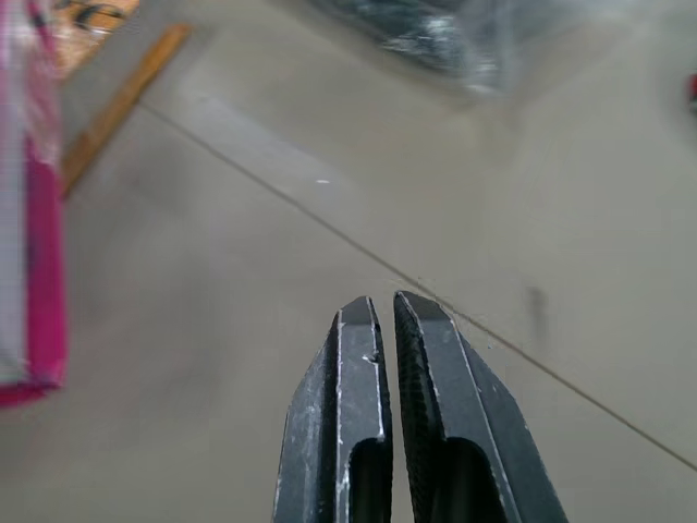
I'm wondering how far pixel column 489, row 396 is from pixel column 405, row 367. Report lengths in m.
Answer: 0.017 m
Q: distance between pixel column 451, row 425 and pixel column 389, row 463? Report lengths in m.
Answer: 0.011 m
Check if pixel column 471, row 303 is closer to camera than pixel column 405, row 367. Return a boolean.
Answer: false
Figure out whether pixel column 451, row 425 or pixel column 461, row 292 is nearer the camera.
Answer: pixel column 451, row 425
